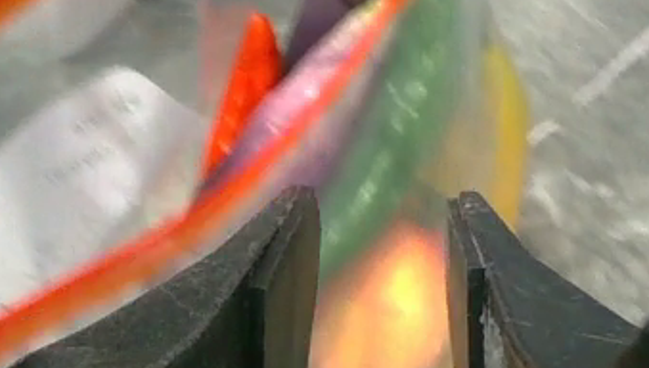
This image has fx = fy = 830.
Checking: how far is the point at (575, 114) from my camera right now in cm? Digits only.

38.8

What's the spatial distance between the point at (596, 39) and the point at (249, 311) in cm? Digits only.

33.5

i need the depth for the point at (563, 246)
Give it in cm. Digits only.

37.3

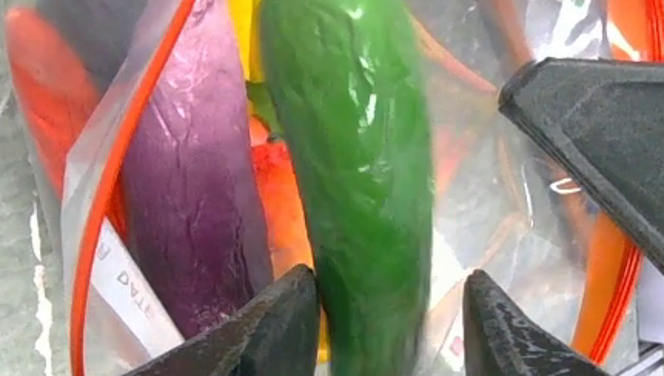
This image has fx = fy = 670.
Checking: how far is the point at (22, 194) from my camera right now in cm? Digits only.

29.6

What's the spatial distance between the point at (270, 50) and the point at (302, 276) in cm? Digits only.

4.5

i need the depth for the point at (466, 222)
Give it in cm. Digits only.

49.4

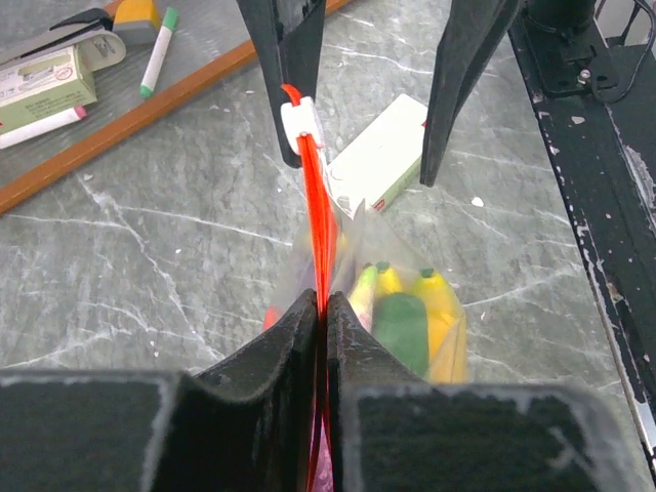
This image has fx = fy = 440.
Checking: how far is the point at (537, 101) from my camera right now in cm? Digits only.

41.9

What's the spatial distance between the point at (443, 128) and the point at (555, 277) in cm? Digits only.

26.2

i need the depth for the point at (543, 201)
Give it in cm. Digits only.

38.1

